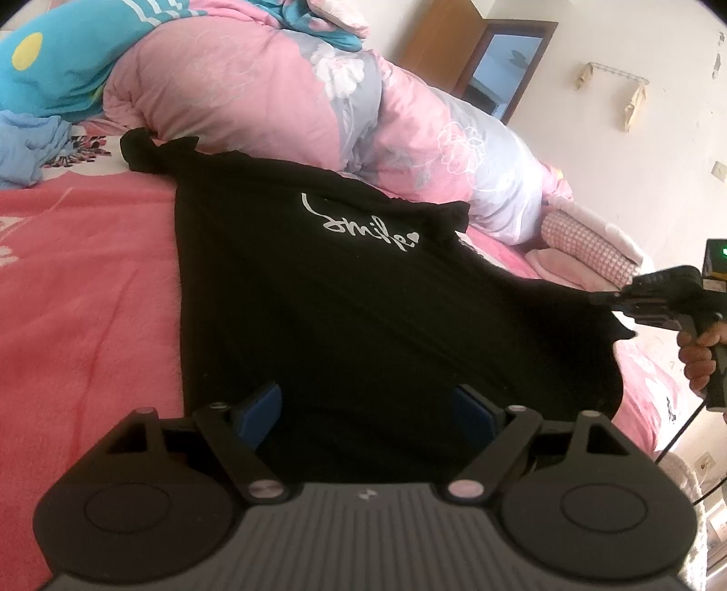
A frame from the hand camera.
Taking the spot at <212, 372> as the reference, the spot at <485, 220> is farther away by 60 centimetres.
Along the camera's viewing axis, the pink bed @ <87, 273> is 14 centimetres out.
Measured in 3D, the distance from the spot at <351, 332> to the pink bed @ <87, 273> is 17 centimetres.
